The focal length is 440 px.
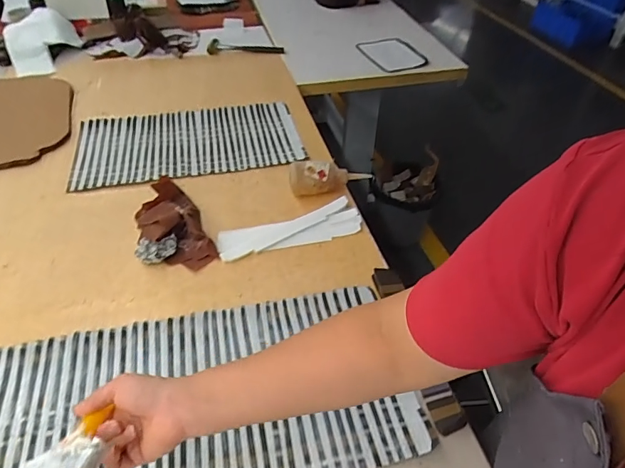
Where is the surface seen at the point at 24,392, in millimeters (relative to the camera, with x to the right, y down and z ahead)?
(-379, 209, 574)

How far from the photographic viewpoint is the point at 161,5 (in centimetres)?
143.1

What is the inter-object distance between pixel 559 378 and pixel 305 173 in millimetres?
620

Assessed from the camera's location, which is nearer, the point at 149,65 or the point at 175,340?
the point at 175,340

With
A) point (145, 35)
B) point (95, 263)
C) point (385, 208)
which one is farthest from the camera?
point (385, 208)

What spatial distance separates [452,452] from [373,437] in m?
0.094

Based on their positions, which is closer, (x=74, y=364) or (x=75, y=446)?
(x=75, y=446)

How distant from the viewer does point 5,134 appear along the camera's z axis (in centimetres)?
95.2

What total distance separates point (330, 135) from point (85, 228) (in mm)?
1529

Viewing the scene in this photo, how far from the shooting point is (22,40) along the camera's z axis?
4.107ft

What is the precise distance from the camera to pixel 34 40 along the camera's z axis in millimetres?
1253

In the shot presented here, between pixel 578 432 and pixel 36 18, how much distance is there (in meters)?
1.538

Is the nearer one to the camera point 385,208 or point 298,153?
point 298,153

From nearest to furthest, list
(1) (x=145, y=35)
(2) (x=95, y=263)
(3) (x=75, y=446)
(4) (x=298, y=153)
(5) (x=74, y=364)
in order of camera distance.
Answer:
(3) (x=75, y=446)
(5) (x=74, y=364)
(2) (x=95, y=263)
(4) (x=298, y=153)
(1) (x=145, y=35)

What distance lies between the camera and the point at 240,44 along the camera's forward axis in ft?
4.273

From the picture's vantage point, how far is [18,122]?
971 millimetres

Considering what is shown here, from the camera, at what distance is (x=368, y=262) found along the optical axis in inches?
29.10

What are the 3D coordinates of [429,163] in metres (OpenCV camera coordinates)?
(0.424, -0.257, 1.582)

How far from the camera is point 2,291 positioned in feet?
2.261

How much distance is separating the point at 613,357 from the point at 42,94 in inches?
47.50

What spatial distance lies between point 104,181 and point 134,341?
40.7 centimetres

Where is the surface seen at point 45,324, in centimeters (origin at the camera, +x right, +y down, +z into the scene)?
(-39.7, 13.5, 65.0)

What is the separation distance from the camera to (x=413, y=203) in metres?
1.556
